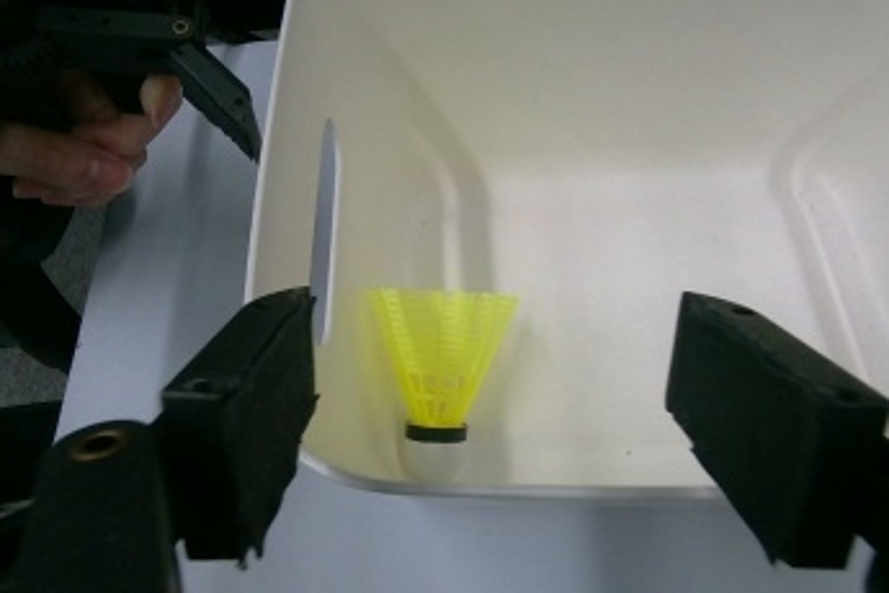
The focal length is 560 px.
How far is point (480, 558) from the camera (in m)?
0.234
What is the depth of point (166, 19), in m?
0.186
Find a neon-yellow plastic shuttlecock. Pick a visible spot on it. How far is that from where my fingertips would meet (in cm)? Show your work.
Where the fingertips would meet: pixel (480, 326), depth ≈ 11.2 cm
Neon-yellow plastic shuttlecock: pixel (444, 326), depth ≈ 21.9 cm
Ahead = object depth − fingertip depth = 21.9 − 11.2 = 10.7 cm
Right of the fingertips ≈ -0.6 cm
Down from the fingertips ≈ 0.8 cm
Straight-line distance = √(ahead² + right² + down²) = √(10.7² + (-0.6)² + 0.8²) = 10.7 cm
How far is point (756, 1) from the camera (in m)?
0.222
